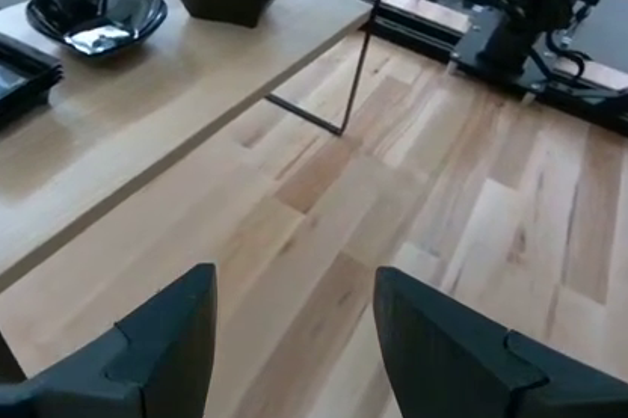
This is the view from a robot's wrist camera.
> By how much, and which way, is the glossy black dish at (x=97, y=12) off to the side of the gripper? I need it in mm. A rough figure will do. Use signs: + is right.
-127
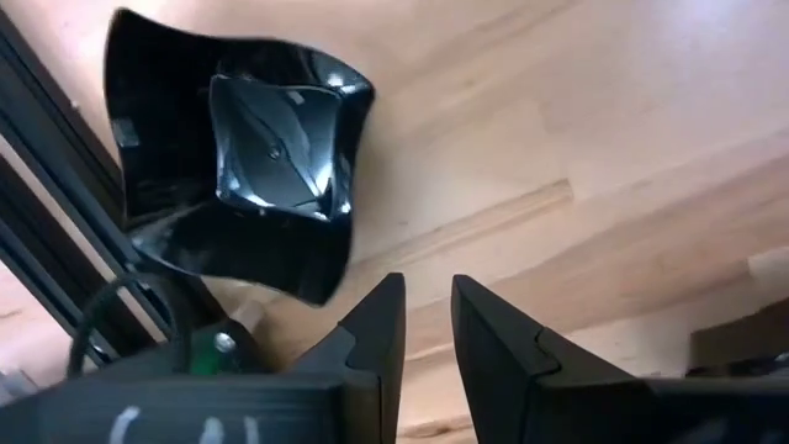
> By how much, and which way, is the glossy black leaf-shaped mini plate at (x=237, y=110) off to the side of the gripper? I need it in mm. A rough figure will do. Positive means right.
-74
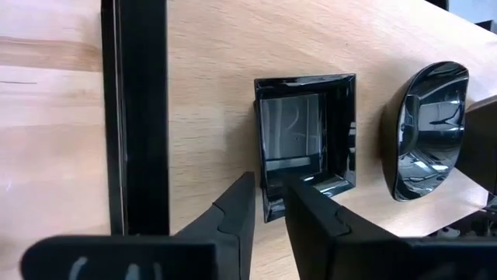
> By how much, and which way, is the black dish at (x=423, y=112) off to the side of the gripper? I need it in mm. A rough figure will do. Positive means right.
+111
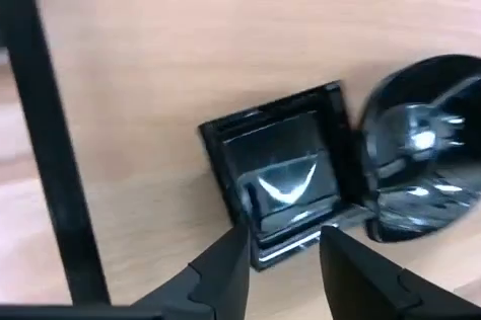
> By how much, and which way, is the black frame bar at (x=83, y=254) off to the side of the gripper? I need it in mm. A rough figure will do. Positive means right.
-71
